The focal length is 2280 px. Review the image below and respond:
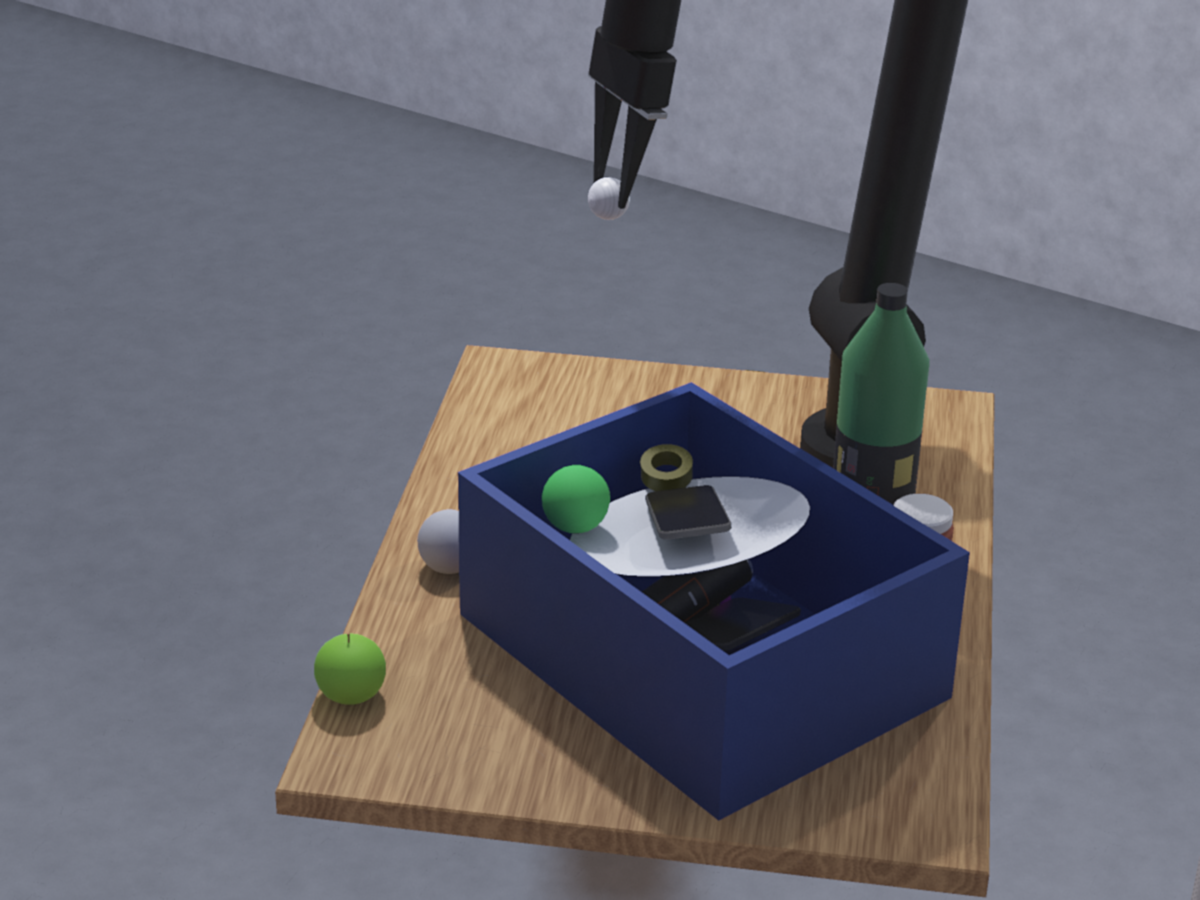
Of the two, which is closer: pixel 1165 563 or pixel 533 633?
pixel 533 633

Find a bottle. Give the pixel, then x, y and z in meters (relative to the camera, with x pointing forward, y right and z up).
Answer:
(883,400), at (2.280, 0.284, 0.050)

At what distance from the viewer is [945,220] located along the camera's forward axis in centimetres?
506.1

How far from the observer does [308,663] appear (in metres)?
3.77

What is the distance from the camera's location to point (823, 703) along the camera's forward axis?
2071mm

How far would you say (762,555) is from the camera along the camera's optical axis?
2357mm

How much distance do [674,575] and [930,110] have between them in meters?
0.56

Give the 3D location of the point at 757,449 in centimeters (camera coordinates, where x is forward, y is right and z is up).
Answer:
(230.7, 16.0, 0.1)

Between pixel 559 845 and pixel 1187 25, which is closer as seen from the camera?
pixel 559 845

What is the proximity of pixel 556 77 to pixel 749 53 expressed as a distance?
0.55 metres

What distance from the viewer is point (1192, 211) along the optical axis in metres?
4.73

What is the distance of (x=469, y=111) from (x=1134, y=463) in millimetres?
2070

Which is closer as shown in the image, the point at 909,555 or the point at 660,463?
the point at 909,555

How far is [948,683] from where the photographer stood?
2191 mm

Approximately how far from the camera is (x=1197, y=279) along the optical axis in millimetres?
4789

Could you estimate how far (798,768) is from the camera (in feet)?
6.86

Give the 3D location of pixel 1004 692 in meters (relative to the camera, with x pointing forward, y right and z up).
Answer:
(3.740, 0.665, -0.399)

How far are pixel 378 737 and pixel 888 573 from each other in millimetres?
514
